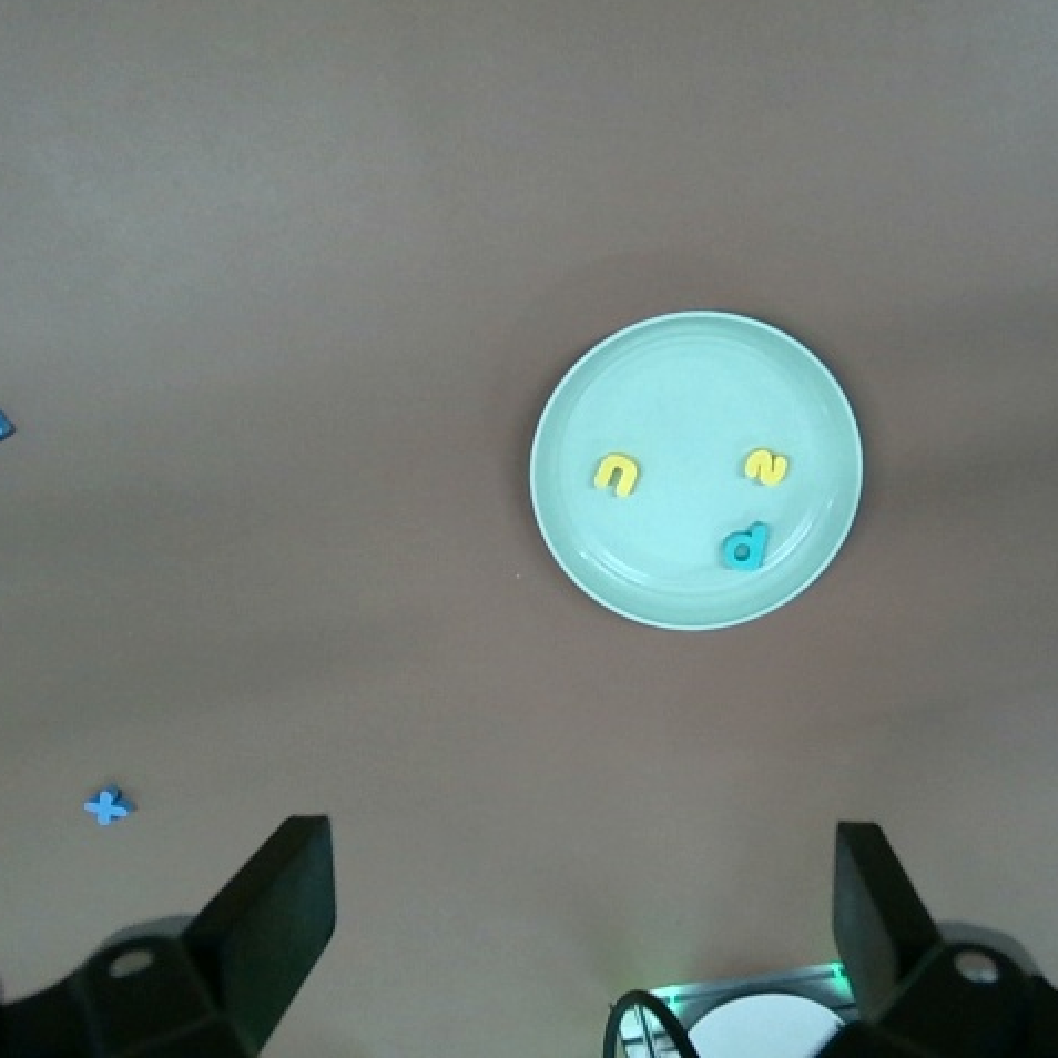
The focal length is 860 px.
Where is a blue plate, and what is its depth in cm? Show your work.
Pixel: (695, 458)
Edges: (531, 470), (861, 470)
Span in the image = 861 - 531 = 330 px
Actual span ~ 19.8 cm
Distance from the camera = focal length * actual span / span in the image = 860 * 19.8 / 330 = 51.6 cm
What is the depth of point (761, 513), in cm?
54.1
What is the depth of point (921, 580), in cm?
56.3
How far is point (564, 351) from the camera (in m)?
0.511
